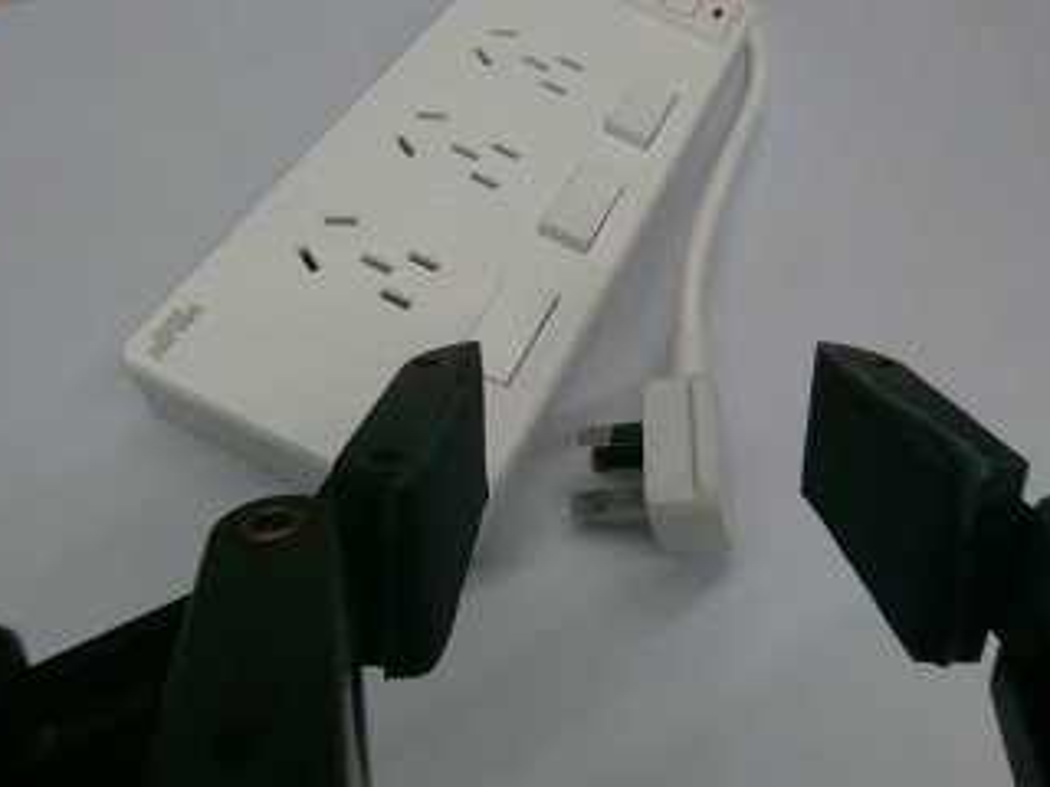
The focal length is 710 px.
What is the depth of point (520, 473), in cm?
17.3
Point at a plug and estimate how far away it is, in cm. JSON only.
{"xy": [671, 447], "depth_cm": 15.3}
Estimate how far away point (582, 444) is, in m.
0.17
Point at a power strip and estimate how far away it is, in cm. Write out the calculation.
Location: (447, 227)
Edge pixels: (321, 141), (609, 291)
Span in the image = sqrt((609 - 321)^2 + (291 - 141)^2) = 325 px
Physical span ≈ 8.6 cm
Depth = focal length * physical span / span in the image = 710 * 8.6 / 325 = 18.8 cm
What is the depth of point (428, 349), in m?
0.16
